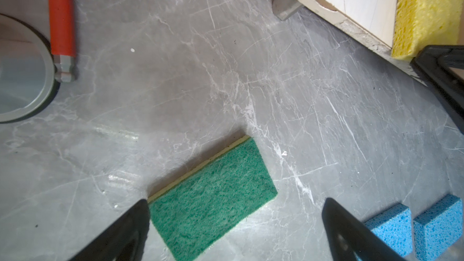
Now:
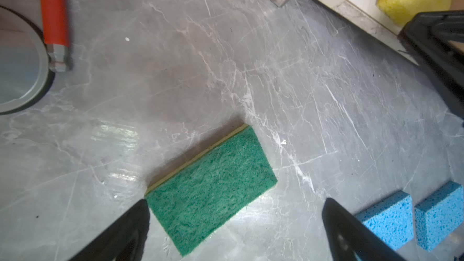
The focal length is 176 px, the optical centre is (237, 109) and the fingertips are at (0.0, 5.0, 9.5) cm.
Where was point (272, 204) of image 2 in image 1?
[271, 215]
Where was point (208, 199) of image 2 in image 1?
[208, 211]
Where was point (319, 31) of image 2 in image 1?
[321, 44]
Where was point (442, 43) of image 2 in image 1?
[448, 72]
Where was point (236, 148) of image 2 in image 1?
[237, 160]
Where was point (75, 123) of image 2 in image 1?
[78, 132]
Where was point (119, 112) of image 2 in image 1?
[122, 122]
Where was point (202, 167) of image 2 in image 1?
[203, 179]
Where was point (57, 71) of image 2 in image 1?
[62, 81]
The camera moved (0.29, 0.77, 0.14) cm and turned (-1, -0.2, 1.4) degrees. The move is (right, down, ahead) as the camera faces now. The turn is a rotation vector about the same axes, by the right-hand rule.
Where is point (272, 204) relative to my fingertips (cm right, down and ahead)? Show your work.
In image 1: (271, 215)
Lens distortion: small
Without the rotation = (271, 215) rotated by (1, 0.2, -1.4) degrees = (274, 210)
Shift in y = 210 - 204 = 6 px, too small to triangulate
Depth by eye ≈ 21.5 cm
Right of the camera ≈ 4.3 cm
Down from the camera ≈ 10.9 cm
From the fingertips = (right, down, depth) - fingertips = (4.3, 10.9, 21.5) - (0.0, 5.0, 9.5) = (4.3, 5.9, 12.0) cm
Would the fingertips close on that exact spot? no
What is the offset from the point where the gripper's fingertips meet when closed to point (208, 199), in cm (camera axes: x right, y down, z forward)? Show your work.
In image 1: (208, 211)
Lens distortion: small
Without the rotation = (208, 211) rotated by (1, 0.2, -1.4) degrees = (211, 208)
Shift in y = 208 - 199 = 9 px, too small to triangulate
Depth by eye ≈ 16.8 cm
Right of the camera ≈ -2.7 cm
Down from the camera ≈ 8.1 cm
From the fingertips = (right, down, depth) - fingertips = (-2.7, 8.1, 16.8) - (0.0, 5.0, 9.5) = (-2.7, 3.1, 7.3) cm
Would the fingertips close on that exact spot? no
